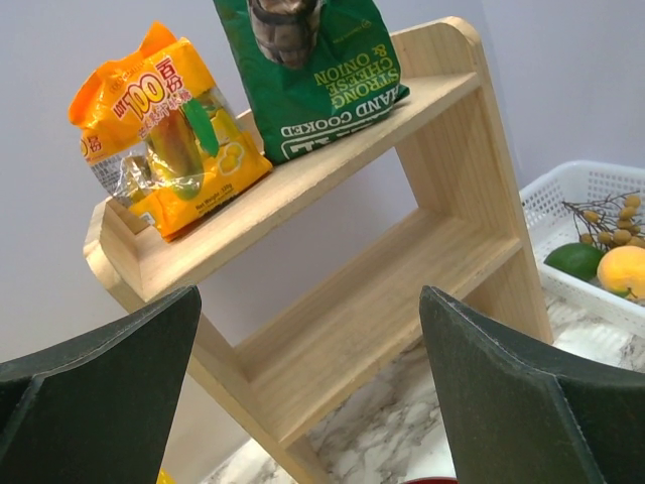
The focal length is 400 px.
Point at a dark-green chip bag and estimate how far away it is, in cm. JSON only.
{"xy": [320, 81], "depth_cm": 36.7}
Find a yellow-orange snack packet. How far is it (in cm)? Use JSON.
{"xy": [164, 145], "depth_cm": 36.6}
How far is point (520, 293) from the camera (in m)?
0.563
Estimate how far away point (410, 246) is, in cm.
57.8
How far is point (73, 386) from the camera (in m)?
0.076
